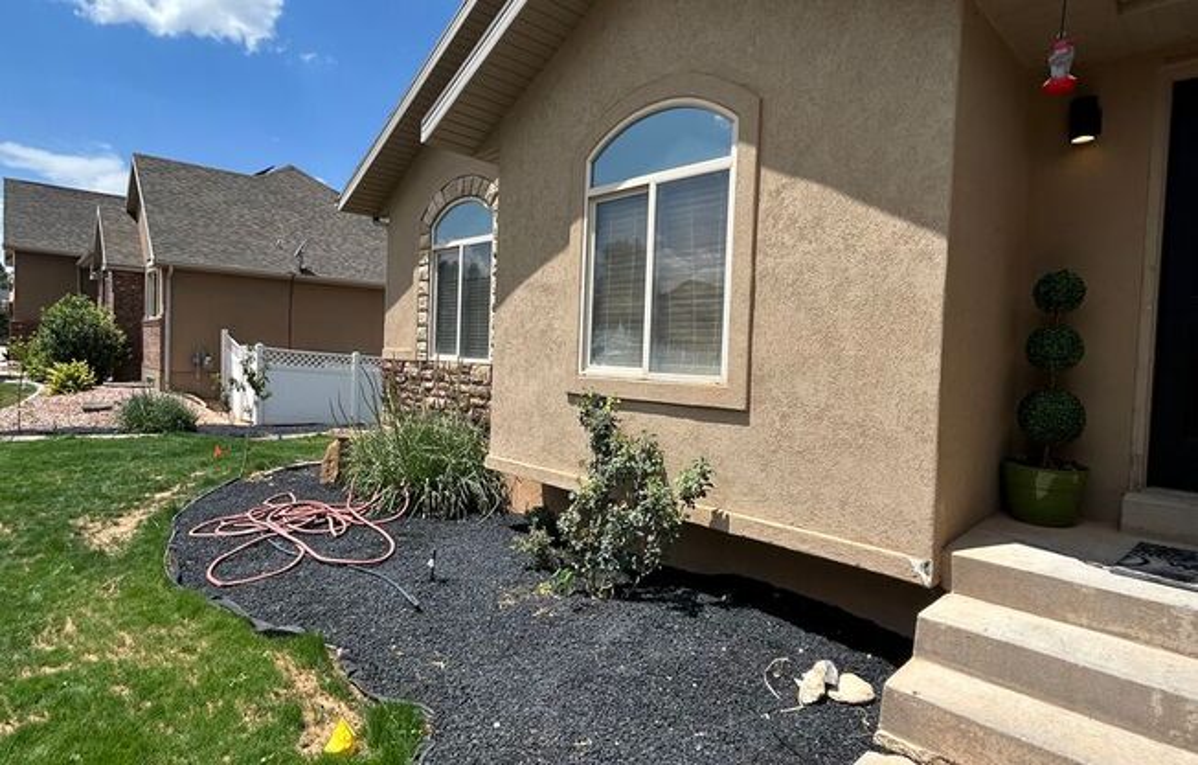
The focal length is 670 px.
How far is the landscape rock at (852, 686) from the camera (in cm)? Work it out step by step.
Edge pixels: (827, 693), (876, 693)
Real size ≈ 26.4 cm
Apparent size = 876 - 827 = 49 px
Depth = focal length * real size / apparent size = 670 * 26.4 / 49 = 361.0 cm
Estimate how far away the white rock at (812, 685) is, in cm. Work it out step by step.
Edge pixels: (816, 661), (814, 703)
Real size ≈ 22.9 cm
Apparent size = sqrt((816 - 814)^2 + (703 - 661)^2) = 42 px
Depth = focal length * real size / apparent size = 670 * 22.9 / 42 = 365.3 cm
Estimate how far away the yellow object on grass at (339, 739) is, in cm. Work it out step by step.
Edge pixels: (340, 719), (340, 754)
Real size ≈ 17.9 cm
Apparent size = 754 - 719 = 35 px
Depth = focal length * real size / apparent size = 670 * 17.9 / 35 = 342.7 cm
